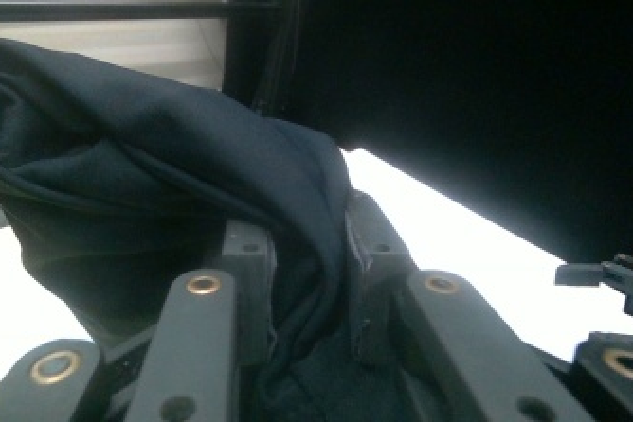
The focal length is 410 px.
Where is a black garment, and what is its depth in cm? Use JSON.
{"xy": [122, 156], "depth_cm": 9.6}
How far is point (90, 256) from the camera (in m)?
0.11
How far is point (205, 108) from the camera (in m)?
0.10
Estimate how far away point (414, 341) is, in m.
0.07
